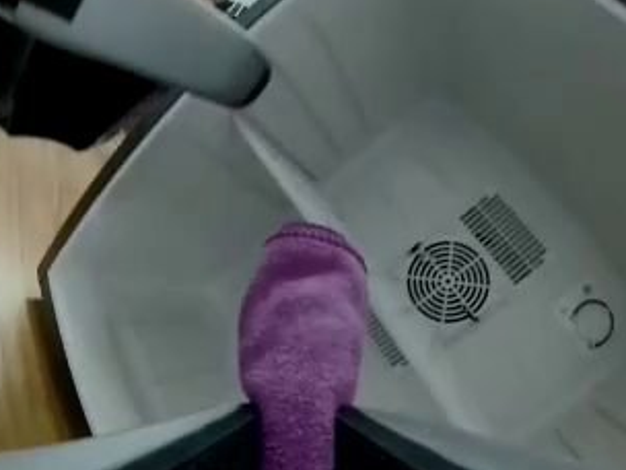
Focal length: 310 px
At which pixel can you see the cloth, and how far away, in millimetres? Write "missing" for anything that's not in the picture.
column 301, row 380, 100 millimetres
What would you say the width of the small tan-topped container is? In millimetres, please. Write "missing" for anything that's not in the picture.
missing
